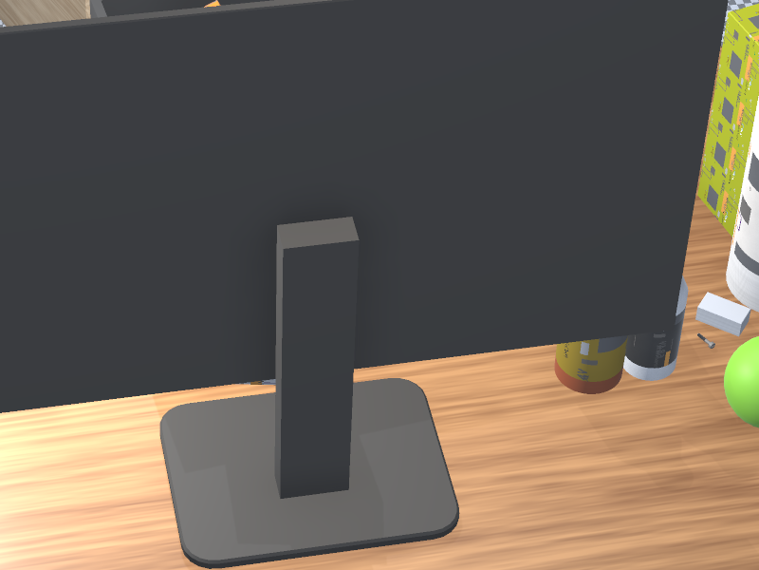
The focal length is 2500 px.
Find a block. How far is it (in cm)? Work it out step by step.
Pixel: (723, 313)
Edges: (699, 305), (747, 323)
Size in the image = √((747 − 699)² + (323 − 305)²) = 51 px
Real size ≈ 4.3 cm
Distance = focal length × real size / size in the image = 2500 × 4.3 / 51 = 210.8 cm
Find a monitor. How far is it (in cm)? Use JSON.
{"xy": [335, 230], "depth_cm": 178.7}
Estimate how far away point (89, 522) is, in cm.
194.8
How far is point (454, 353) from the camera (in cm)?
192.4
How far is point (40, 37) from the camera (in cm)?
163.1
